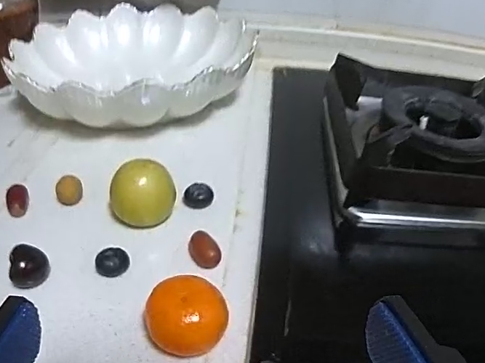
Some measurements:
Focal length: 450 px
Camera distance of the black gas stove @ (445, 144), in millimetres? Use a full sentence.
The camera sees the black gas stove @ (445, 144) at a depth of 321 mm.
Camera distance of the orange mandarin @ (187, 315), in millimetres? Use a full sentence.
The camera sees the orange mandarin @ (187, 315) at a depth of 222 mm.
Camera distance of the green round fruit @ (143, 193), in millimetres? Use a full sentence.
The camera sees the green round fruit @ (143, 193) at a depth of 305 mm.
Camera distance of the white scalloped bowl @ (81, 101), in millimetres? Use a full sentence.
The camera sees the white scalloped bowl @ (81, 101) at a depth of 379 mm.
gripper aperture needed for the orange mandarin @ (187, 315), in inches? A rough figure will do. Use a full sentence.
The orange mandarin @ (187, 315) has a width of 2 in.
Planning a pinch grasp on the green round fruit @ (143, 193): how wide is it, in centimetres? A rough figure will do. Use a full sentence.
A gripper closing on the green round fruit @ (143, 193) needs an opening of about 5 cm.
